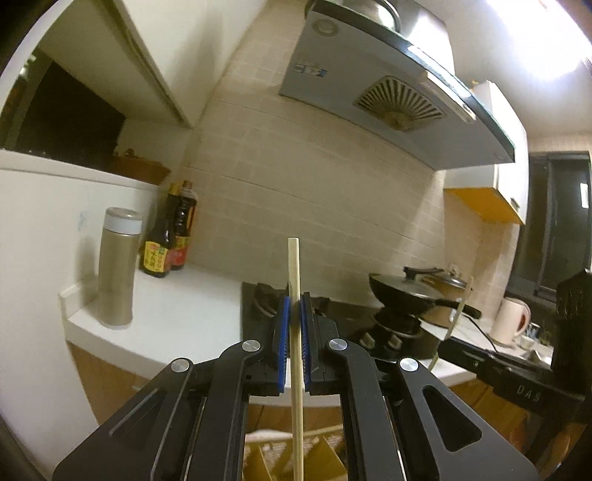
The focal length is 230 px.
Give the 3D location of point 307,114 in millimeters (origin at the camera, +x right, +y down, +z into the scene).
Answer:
(44, -543, 832)

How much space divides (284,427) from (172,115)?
3.074ft

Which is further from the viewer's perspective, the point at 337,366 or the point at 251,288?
the point at 251,288

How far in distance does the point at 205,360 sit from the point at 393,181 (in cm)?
100.3

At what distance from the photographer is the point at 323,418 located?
367mm

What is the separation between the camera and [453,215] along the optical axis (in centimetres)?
108.7

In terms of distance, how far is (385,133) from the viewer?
2.877 feet

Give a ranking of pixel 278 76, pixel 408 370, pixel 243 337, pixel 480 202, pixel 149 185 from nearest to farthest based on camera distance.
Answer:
pixel 408 370, pixel 243 337, pixel 149 185, pixel 278 76, pixel 480 202

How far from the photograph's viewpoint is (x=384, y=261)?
1.011 metres

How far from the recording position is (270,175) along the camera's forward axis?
2.760 ft

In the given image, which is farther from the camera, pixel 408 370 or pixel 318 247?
pixel 318 247

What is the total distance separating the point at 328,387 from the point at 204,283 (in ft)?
2.171

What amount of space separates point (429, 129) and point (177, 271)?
1.074 m

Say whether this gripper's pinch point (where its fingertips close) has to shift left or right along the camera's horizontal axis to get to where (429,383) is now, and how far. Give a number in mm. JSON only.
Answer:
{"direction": "right", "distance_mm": 43}

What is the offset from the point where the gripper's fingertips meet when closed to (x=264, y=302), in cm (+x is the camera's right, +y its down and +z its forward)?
(-9.0, 12.6, 49.2)

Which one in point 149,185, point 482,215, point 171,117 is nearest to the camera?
point 149,185

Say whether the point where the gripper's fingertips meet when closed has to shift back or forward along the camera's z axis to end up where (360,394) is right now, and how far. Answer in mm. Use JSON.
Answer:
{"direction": "back", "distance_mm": 76}

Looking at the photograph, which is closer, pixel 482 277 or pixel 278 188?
pixel 278 188

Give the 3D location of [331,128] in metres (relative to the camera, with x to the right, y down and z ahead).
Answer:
(0.145, -0.490, 0.863)

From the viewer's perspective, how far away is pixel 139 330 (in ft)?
1.041

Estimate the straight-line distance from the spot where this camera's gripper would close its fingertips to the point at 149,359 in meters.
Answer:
0.300

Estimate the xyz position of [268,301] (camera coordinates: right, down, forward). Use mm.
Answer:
(-80, 158, 625)

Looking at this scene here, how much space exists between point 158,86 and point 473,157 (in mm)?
1165

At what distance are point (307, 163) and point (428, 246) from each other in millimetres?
760

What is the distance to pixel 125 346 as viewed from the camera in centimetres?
25.9

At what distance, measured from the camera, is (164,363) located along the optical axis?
27.3 centimetres

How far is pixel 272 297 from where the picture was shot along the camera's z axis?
2.069 ft
